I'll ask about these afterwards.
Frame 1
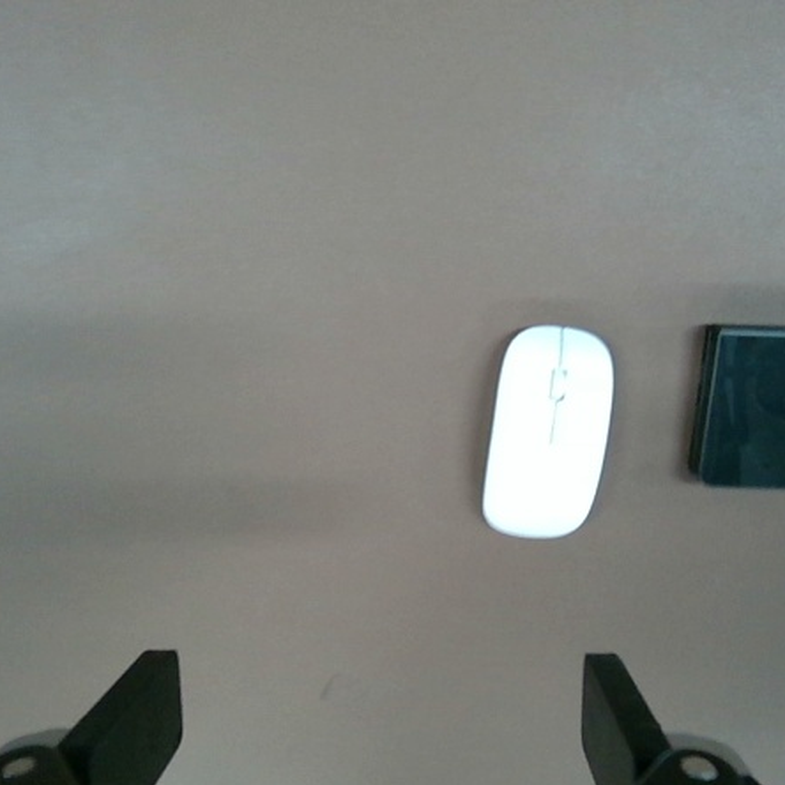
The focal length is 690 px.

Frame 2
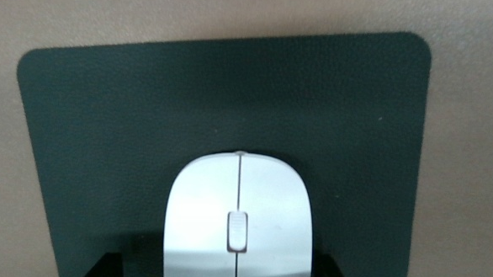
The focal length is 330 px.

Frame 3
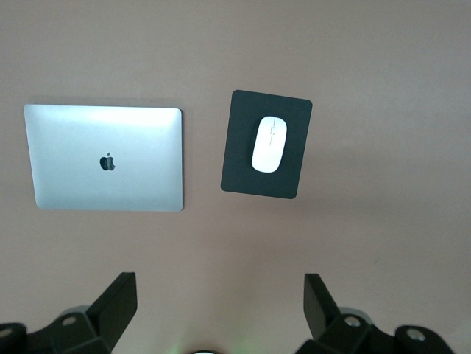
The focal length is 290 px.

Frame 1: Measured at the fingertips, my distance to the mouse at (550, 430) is 0.201 m.
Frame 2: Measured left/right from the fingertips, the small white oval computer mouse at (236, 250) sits 0.010 m to the right.
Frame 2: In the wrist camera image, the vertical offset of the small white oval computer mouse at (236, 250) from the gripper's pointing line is 0.028 m up.
